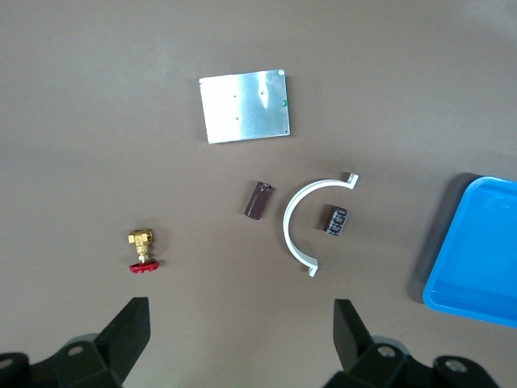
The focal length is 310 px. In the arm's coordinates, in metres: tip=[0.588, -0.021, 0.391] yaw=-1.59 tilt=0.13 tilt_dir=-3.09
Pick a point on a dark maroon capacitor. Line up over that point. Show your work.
Dark maroon capacitor: at (262, 191)
Where the gripper would land: (253, 184)
Offset right in the image ≈ 0.017 m
Offset up in the image ≈ -0.010 m
Image right, in the arm's axes = (cos(yaw), sin(yaw)) = (cos(-1.59), sin(-1.59)) = (-0.019, -1.000)
Image up, in the arm's axes = (-sin(yaw), cos(yaw)) = (1.000, -0.019)
Move = offset right × image right + offset up × image up = 0.017 × (-0.019, -1.000) + (-0.010) × (1.000, -0.019) = (-0.010, -0.017) m
New position = tip + move = (0.588, -0.021) + (-0.010, -0.017) = (0.578, -0.038) m
Length of the move = √((-0.010)² + (-0.017)²) = 0.01972 m
Lined up to begin with (within 0.02 m)? 0.01972 < 0.02, so yes
